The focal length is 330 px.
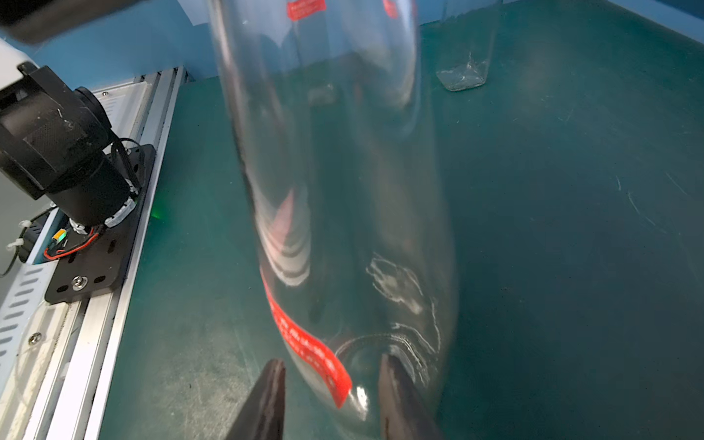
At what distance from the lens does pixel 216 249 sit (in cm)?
33.0

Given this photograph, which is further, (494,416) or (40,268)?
(40,268)

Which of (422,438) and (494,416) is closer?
(422,438)

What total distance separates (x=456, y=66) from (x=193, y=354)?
1.406 ft

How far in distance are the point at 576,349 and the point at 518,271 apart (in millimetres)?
62

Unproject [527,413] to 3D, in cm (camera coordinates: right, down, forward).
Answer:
(11.2, 11.6, 23.5)

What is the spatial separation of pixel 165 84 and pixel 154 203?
277mm

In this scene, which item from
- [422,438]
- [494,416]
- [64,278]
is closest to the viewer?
[422,438]

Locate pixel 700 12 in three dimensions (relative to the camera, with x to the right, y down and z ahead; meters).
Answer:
(0.457, -0.255, 0.453)

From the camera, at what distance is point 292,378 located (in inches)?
10.03

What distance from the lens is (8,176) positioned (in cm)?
25.2

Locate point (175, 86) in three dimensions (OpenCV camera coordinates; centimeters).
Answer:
(-30.7, -21.6, 53.5)

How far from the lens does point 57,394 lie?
10.18 inches

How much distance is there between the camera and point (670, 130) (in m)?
0.374

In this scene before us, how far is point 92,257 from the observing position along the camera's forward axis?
1.054 feet

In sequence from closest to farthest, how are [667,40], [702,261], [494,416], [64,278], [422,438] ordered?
1. [422,438]
2. [494,416]
3. [702,261]
4. [64,278]
5. [667,40]

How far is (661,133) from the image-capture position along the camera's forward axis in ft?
1.218

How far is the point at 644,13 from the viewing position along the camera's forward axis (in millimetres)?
520

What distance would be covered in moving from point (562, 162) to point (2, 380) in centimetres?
55.0

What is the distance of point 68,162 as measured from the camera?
269 millimetres

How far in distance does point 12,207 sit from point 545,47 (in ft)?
2.500

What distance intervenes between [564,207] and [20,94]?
0.483 m

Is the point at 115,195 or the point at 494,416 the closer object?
the point at 494,416
